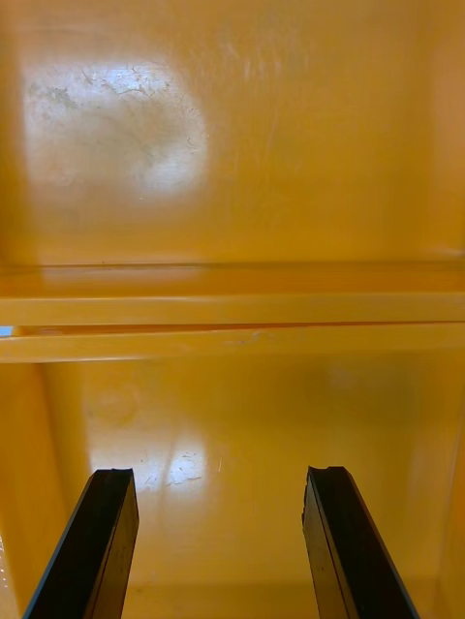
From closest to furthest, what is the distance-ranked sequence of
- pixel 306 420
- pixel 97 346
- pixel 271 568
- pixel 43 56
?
pixel 97 346 < pixel 43 56 < pixel 306 420 < pixel 271 568

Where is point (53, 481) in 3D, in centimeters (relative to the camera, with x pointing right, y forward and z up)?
(-13.4, 28.2, -12.9)

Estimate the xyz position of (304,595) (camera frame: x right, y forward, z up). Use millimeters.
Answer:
(61, 323, -240)

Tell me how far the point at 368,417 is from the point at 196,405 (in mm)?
125

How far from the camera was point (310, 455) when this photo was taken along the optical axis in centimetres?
28.6

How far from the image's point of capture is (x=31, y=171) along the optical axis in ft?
0.743

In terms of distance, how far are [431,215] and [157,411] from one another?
22.5 cm

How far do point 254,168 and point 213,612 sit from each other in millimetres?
359

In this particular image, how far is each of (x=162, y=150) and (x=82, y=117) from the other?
50 millimetres

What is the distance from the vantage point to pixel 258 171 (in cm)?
23.0

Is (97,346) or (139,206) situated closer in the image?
(97,346)

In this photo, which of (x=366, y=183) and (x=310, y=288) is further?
(x=366, y=183)

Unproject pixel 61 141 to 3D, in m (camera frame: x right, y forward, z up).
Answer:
(-0.103, 0.222, 0.101)

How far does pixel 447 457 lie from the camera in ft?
0.951

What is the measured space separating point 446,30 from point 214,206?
0.163m

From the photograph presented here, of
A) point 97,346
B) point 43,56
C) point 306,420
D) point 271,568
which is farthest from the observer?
point 271,568

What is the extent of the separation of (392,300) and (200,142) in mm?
142

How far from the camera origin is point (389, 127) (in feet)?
0.738

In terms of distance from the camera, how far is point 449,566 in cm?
31.3

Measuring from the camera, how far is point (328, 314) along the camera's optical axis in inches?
7.42

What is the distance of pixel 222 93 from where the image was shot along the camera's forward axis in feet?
0.714

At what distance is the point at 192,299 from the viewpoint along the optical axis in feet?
0.610

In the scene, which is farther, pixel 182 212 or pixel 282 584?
pixel 282 584
